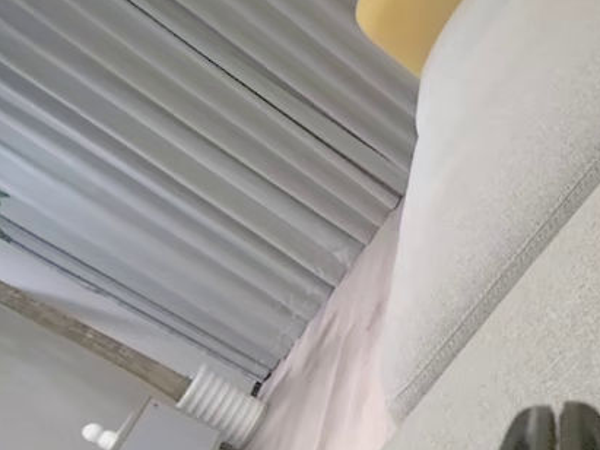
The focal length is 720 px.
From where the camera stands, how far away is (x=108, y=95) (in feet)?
13.110

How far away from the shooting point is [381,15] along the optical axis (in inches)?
110.96

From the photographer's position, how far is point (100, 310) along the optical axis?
4.183 metres

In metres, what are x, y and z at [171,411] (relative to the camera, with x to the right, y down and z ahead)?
(-0.529, 0.781, 3.249)

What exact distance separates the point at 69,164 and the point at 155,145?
1.423 feet

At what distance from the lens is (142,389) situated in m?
3.751

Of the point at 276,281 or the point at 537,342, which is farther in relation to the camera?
the point at 276,281

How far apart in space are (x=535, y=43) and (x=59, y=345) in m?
3.263

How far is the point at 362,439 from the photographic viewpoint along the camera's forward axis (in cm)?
188.5

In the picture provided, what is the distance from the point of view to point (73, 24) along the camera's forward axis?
12.881 feet

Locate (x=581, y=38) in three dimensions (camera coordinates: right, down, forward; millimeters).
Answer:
(268, -188, 702)

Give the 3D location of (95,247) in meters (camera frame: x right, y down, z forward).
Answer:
(-1.001, 0.145, 4.272)

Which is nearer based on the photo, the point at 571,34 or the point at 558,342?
the point at 558,342

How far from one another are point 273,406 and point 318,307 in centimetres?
77.0

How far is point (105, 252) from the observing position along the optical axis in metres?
4.265

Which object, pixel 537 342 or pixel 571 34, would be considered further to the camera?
pixel 571 34

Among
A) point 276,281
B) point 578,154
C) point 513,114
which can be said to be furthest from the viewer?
point 276,281

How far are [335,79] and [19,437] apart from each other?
206.0cm

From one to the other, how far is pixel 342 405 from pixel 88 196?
2277 mm

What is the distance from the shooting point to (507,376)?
1.063ft

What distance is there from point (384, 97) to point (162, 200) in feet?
4.087

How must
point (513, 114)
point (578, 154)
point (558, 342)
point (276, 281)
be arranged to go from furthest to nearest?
point (276, 281), point (513, 114), point (578, 154), point (558, 342)

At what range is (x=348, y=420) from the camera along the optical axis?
7.011 ft
